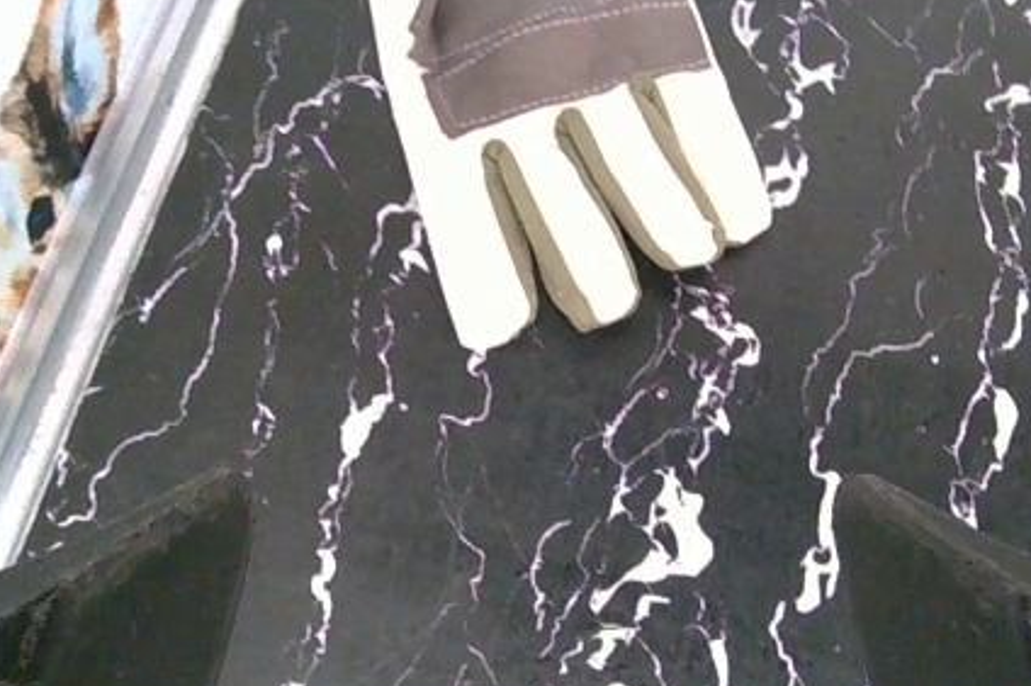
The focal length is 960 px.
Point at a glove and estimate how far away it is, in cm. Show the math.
Position in the image: (555, 88)
Endpoints: (389, 99), (696, 14)
Size in pixels = sqrt((696 - 389)^2 + (99 - 14)^2) = 319 px
True size ≈ 13.3 cm
Distance = focal length * true size / size in pixels = 960 * 13.3 / 319 = 40.0 cm
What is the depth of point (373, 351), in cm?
37.2
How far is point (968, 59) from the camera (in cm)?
39.8
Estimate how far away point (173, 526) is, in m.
0.120
